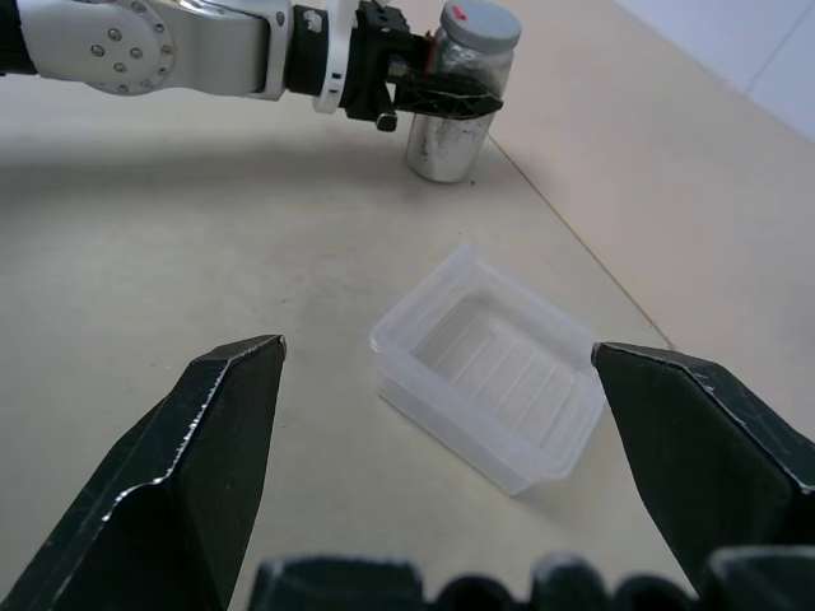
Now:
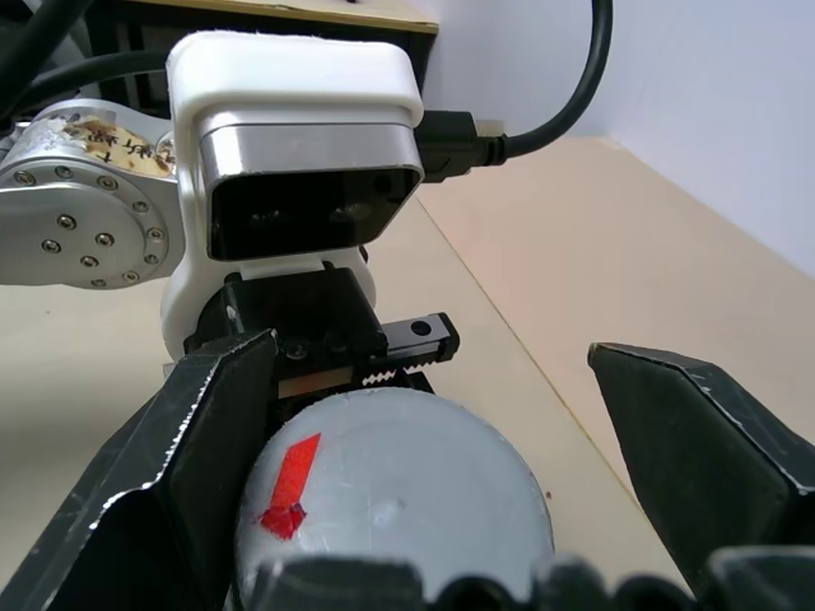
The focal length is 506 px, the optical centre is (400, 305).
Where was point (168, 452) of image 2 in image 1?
on the gripper
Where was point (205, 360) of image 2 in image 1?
on the gripper
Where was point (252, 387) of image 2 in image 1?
on the gripper
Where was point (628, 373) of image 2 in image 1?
on the gripper
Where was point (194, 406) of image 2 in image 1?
on the gripper
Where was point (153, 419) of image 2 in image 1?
on the gripper
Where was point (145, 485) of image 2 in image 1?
on the gripper
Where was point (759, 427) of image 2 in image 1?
on the gripper
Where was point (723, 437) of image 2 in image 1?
on the gripper
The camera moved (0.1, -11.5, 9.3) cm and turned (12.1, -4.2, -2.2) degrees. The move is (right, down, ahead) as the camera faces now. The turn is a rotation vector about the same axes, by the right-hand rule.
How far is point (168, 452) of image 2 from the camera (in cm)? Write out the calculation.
In image 1: it moves with the camera, so can't triangulate
Depth ≈ 5.9 cm
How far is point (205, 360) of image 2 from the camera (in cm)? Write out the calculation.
In image 1: it moves with the camera, so can't triangulate
Depth ≈ 7.4 cm
